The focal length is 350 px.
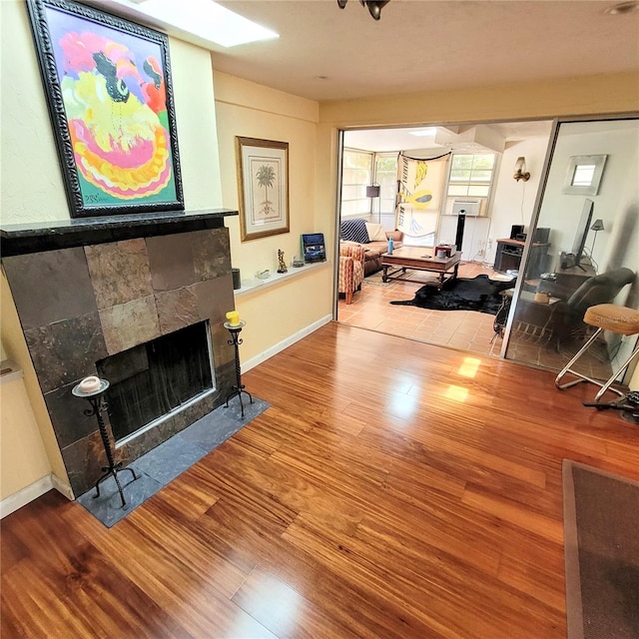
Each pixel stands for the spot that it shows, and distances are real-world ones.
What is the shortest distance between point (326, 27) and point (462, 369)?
2.80m

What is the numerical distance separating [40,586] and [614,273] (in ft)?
14.1

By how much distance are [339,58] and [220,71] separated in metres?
0.92

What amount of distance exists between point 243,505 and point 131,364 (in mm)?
1053

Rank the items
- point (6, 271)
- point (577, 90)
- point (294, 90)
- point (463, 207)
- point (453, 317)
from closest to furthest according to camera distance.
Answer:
1. point (6, 271)
2. point (577, 90)
3. point (294, 90)
4. point (453, 317)
5. point (463, 207)

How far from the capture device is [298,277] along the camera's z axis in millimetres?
3666

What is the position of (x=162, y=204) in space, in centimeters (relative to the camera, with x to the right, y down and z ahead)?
(-92, -68, 208)

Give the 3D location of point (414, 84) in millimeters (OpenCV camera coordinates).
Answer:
(758, -1868, 2814)

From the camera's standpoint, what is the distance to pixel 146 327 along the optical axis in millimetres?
2090

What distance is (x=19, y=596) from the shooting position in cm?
146

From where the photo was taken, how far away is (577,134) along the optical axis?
110 inches

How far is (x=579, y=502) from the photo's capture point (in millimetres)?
1919

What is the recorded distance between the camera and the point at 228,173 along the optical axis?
282 centimetres

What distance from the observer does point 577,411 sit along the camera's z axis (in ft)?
8.91

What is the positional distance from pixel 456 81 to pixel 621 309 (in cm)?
213

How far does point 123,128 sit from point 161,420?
67.8 inches

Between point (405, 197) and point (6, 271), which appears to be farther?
point (405, 197)

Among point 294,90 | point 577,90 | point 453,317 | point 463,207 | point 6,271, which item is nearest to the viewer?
point 6,271

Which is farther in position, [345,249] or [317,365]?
[345,249]

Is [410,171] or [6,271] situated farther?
[410,171]

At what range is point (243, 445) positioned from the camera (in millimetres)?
2316

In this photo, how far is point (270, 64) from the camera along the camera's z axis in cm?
235

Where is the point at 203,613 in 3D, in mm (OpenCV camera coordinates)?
(-463, 1172, 1411)
